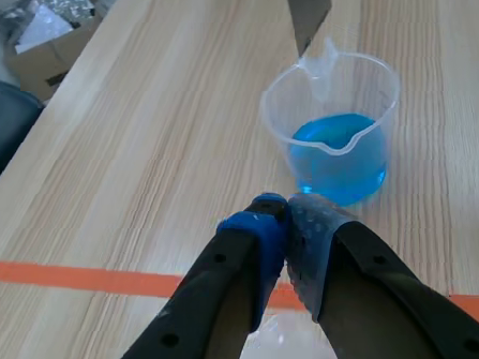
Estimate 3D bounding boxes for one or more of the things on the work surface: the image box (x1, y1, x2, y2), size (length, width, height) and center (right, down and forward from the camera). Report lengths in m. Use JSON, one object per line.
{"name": "clear plastic cup", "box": [260, 39, 400, 206], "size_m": [0.093, 0.086, 0.088], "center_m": [0.074, -0.031, 0.324]}

